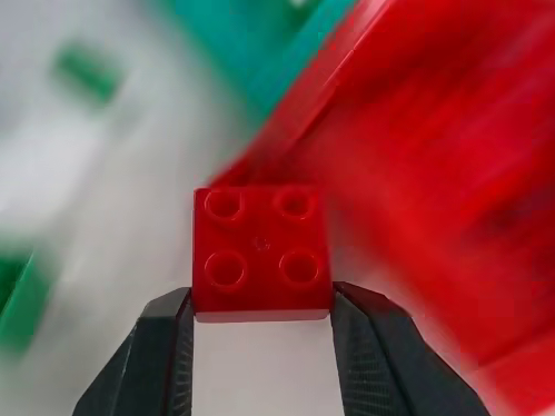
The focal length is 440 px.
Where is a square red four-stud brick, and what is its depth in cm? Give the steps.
Position in the image: (261, 253)
Endpoints: (262, 185), (262, 320)
Size in the image = 320 - 185 = 135 px
Actual size ≈ 3.1 cm
Depth = focal length × actual size / size in the image = 440 × 3.1 / 135 = 10.1 cm
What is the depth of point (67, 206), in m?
0.191
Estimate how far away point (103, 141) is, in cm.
20.7
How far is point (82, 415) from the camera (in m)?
0.063
